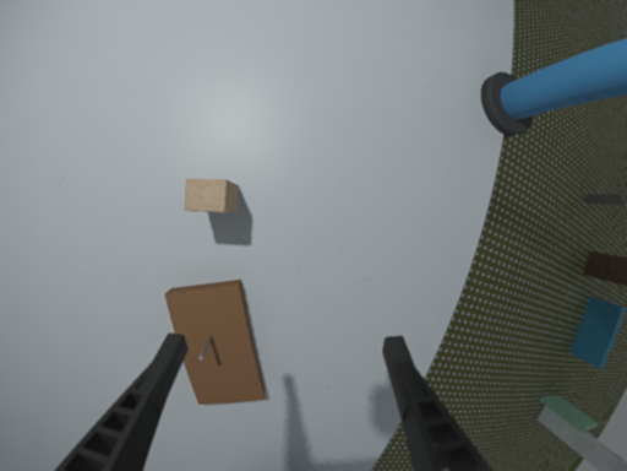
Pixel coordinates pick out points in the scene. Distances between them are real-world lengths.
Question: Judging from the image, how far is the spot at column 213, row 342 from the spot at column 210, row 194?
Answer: around 16 cm

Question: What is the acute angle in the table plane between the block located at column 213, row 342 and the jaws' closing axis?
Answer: around 83°

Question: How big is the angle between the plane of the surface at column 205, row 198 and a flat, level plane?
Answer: around 0°

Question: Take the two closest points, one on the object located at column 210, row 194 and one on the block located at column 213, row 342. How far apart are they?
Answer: around 7 cm

